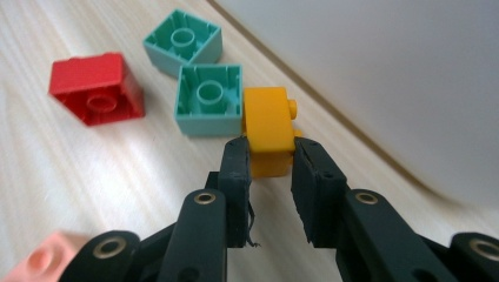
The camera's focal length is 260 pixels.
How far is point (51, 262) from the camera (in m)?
0.092
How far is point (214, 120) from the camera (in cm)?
12.1
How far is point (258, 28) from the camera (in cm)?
14.7
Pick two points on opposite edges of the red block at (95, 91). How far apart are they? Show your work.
Actual size ≈ 3.6 cm
Edge pixels: (89, 57), (101, 123)
Size in pixels = √((101 − 89)² + (123 − 57)²) = 67 px
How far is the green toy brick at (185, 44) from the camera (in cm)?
15.1
